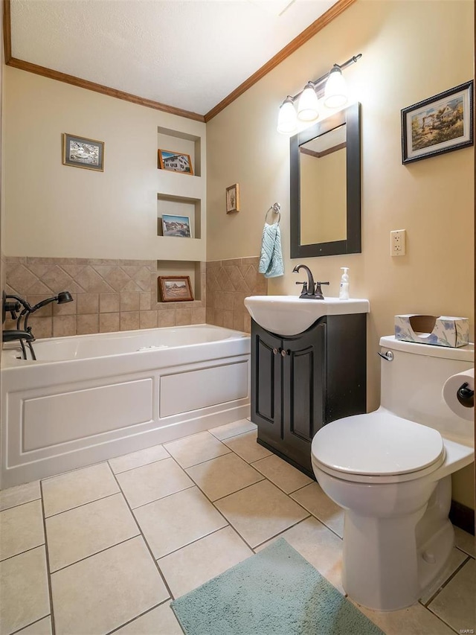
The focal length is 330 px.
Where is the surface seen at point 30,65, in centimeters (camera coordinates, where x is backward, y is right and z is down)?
(-237, -150, -182)

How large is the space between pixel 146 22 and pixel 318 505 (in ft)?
9.35

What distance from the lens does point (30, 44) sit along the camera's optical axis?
7.14 ft

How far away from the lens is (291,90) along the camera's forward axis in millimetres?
2211

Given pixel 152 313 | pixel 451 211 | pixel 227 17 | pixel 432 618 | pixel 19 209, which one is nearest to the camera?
pixel 432 618

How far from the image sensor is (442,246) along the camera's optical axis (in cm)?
144

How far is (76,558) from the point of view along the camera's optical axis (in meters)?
1.23

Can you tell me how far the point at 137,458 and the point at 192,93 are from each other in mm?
2835

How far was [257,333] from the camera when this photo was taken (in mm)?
2051

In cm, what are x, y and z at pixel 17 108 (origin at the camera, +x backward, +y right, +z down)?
(-238, -160, -152)

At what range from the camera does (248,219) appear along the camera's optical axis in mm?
2680

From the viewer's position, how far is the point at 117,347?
8.91 feet

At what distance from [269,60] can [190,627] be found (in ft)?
10.1

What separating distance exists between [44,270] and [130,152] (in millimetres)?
1239

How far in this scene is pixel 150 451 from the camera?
6.57 ft

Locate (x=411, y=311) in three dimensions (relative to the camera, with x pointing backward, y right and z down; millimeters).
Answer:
(-1568, 831, -28)

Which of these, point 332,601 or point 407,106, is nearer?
point 332,601

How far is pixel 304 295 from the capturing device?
1883 mm

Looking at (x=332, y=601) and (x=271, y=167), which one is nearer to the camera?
(x=332, y=601)

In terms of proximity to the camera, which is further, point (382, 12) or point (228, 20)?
point (228, 20)

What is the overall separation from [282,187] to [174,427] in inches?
71.1

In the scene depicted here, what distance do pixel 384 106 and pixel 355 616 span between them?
2.13 metres

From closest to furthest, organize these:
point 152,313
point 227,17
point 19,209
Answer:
point 227,17 → point 19,209 → point 152,313
